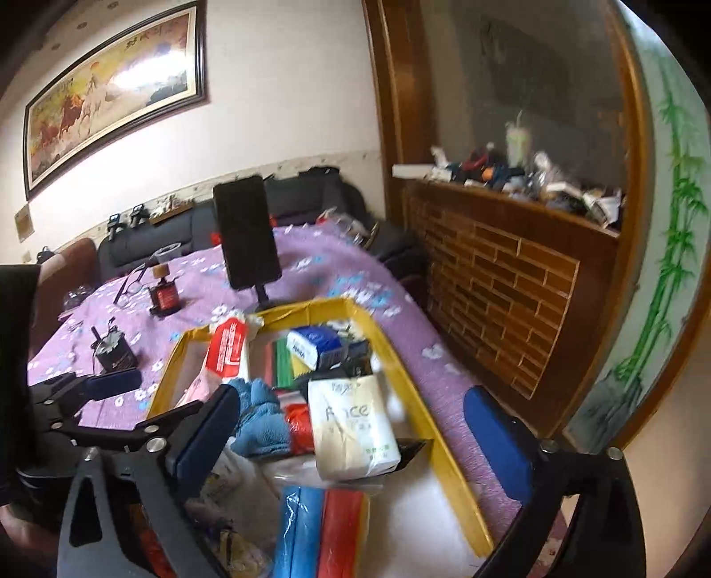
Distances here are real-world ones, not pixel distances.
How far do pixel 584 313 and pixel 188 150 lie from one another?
2.174 meters

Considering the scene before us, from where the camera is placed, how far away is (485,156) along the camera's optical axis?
2.698 ft

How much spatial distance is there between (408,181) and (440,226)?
1.317 feet

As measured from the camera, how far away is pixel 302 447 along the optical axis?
0.543 ft

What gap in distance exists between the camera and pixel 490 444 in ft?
0.262

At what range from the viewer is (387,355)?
0.248 metres

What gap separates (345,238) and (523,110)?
2.757 feet

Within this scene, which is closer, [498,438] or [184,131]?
[498,438]

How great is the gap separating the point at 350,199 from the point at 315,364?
1534mm

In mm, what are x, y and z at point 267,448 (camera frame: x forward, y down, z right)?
(162, 96, -57)

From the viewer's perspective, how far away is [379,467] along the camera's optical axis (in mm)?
139

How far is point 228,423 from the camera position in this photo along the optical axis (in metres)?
0.093

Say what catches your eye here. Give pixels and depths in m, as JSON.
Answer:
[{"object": "box", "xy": [413, 396], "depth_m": 0.194}, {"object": "white pack", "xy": [351, 423], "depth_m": 0.155}]

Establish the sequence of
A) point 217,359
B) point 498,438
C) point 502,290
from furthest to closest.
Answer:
point 502,290 > point 217,359 > point 498,438

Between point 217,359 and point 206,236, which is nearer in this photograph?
point 217,359

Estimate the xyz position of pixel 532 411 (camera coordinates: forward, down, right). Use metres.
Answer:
(0.788, 0.380, 0.666)

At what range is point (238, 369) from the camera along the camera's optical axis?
0.832 ft

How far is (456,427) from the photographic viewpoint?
0.645 feet
